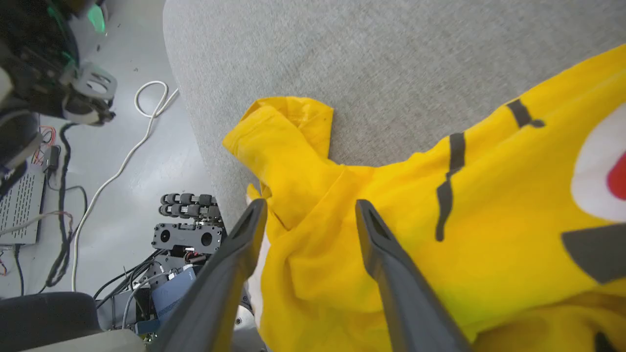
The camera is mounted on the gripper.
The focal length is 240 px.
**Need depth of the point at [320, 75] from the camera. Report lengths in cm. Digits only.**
17.5

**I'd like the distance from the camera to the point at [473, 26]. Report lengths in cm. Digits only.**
13.9

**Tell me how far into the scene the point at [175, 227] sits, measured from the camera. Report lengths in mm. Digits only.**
453

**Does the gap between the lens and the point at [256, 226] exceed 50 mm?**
Yes

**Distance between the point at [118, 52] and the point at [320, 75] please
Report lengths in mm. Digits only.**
1337

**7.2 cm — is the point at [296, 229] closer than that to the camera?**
No

